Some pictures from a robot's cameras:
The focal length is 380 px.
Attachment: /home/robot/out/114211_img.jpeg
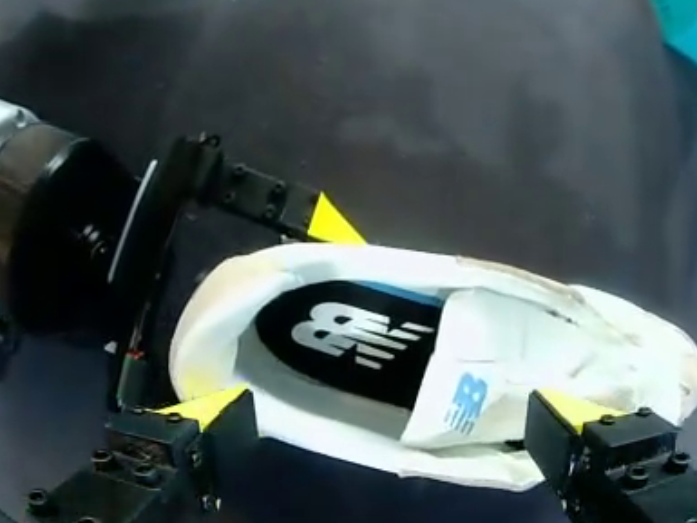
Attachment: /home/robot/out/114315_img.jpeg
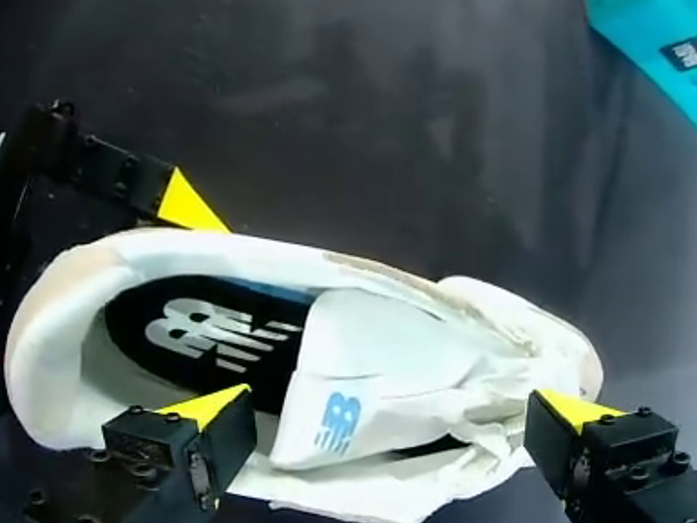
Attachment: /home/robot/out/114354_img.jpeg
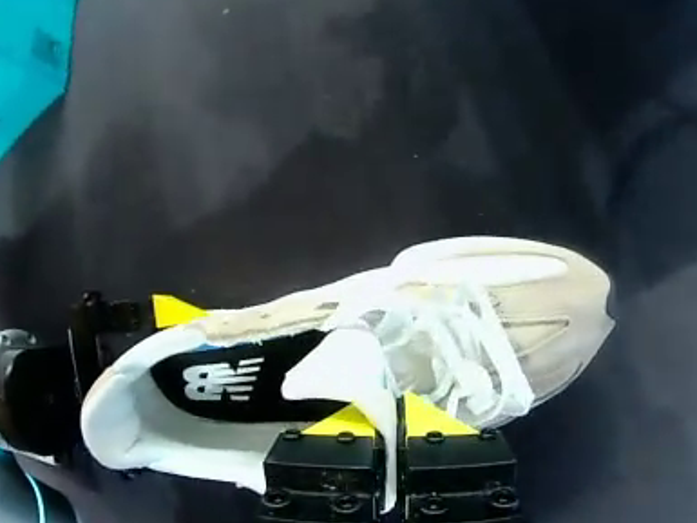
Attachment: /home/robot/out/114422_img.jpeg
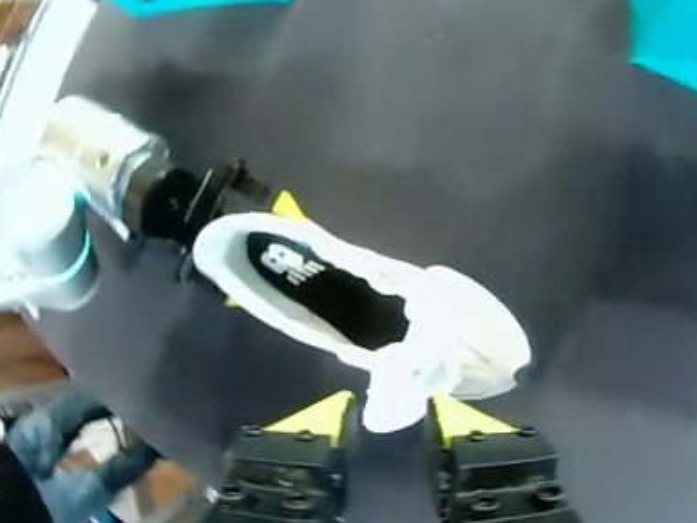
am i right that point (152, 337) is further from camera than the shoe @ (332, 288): yes
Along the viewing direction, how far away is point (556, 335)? 30.6 cm
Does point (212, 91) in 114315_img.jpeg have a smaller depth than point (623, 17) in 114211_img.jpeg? yes
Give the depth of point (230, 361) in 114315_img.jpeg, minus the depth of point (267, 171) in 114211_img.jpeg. -6.8 cm
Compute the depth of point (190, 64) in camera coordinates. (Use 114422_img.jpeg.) 45.3 cm
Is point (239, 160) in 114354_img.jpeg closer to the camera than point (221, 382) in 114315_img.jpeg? no
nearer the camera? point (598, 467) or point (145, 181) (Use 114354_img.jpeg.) point (598, 467)
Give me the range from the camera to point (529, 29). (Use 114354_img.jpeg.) 20.7 cm
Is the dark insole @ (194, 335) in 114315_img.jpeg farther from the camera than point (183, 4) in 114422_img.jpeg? no
